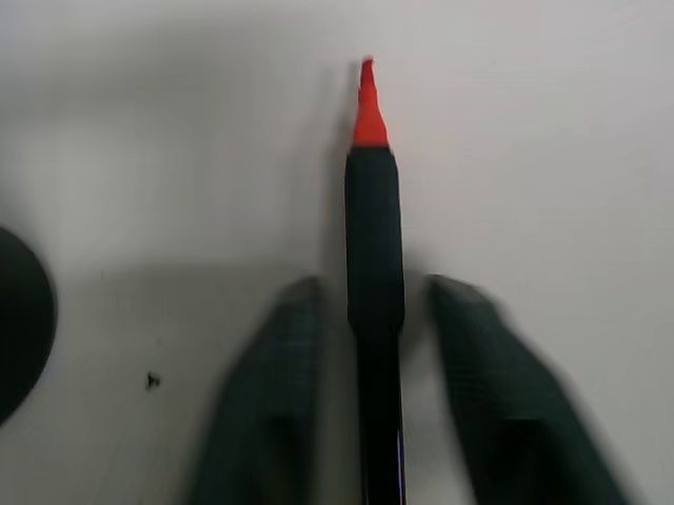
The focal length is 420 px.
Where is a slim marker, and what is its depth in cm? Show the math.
Location: (373, 241)
Edge pixels: (346, 282), (403, 281)
Size in pixels = √((403 − 346)² + (282 − 281)²) = 57 px
Real size ≈ 1.3 cm
Distance from the camera = focal length × real size / size in pixels = 420 × 1.3 / 57 = 9.6 cm
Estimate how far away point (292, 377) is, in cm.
6.5
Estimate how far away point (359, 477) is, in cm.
9.0
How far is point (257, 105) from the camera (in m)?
0.119
